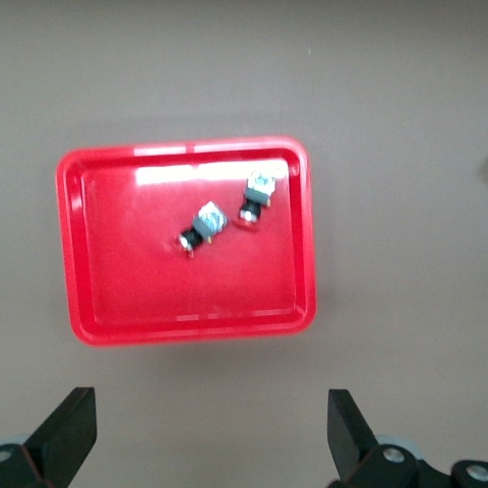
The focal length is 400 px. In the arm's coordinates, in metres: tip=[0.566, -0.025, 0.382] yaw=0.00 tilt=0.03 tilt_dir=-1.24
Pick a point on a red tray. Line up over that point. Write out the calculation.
Red tray: pixel (127, 198)
Where the gripper would land: (228, 261)
Error right in the picture ≈ -0.137 m
Error up in the picture ≈ 0.088 m
Picture right, in the arm's axes = (cos(yaw), sin(yaw)) = (cos(0.00), sin(0.00)) = (1.000, 0.000)
Picture up, in the arm's axes = (-sin(yaw), cos(yaw)) = (0.000, 1.000)
Move = error right · picture right + error up · picture up = -0.137 · (1.000, 0.000) + 0.088 · (0.000, 1.000) = (-0.137, 0.088) m
Target = tip + move = (0.566, -0.025) + (-0.137, 0.088) = (0.429, 0.063) m
Length of the move = √((-0.137)² + 0.088²) = 0.163 m
Lined up to begin with (within 0.02 m)? 0.163 ≥ 0.02, so no
